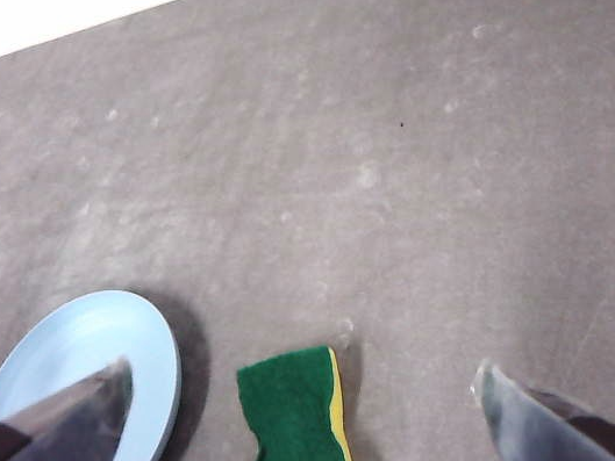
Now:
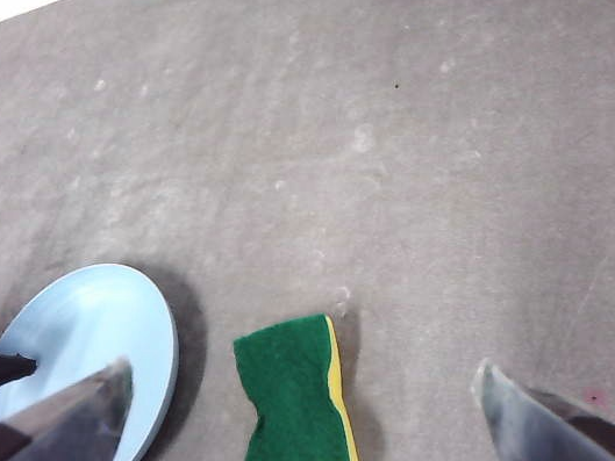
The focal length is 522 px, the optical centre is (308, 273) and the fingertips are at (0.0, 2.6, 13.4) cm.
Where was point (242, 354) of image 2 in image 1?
[245, 384]
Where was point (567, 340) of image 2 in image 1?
[568, 378]
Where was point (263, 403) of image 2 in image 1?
[264, 434]
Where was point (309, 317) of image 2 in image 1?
[313, 348]
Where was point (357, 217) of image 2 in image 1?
[361, 251]
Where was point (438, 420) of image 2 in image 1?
[439, 456]
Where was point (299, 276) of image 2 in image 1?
[303, 307]
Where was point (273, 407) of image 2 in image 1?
[275, 438]
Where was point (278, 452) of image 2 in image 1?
out of view
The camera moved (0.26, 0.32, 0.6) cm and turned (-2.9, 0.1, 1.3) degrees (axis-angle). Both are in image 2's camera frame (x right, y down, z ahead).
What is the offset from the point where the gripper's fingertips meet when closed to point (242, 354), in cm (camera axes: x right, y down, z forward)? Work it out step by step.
Match in image 1: (245, 384)
Lens distortion: small
Corrected for the turn = (245, 384) rotated by (2.9, -0.1, -1.3) degrees = (247, 358)
Parallax in x = 247 - 242 = 5 px, too small to triangulate
Estimated depth ≈ 33.7 cm
Right of the camera = (x - centre x) · depth / focal length = (242 - 308) · 33.7 / 522 = -4.3 cm
Down from the camera = (y - centre y) · depth / focal length = (354 - 273) · 33.7 / 522 = 5.2 cm
From the fingertips = (right, down, depth) - fingertips = (-4.3, 5.2, 33.7) - (0.0, 2.6, 13.4) = (-4.3, 2.6, 20.3) cm
Would closing now pinch that exact spot? no
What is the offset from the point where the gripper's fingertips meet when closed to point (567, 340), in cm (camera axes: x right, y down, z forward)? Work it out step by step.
Match in image 1: (568, 378)
Lens distortion: small
Corrected for the turn = (568, 378) rotated by (2.9, -0.1, -1.3) degrees = (567, 345)
Parallax in y = 345 - 340 = 5 px, too small to triangulate
Estimated depth ≈ 29.3 cm
Right of the camera ≈ 14.4 cm
Down from the camera ≈ 3.7 cm
From the fingertips = (right, down, depth) - fingertips = (14.4, 3.7, 29.3) - (0.0, 2.6, 13.4) = (14.4, 1.1, 15.9) cm
Would closing now pinch that exact spot? no
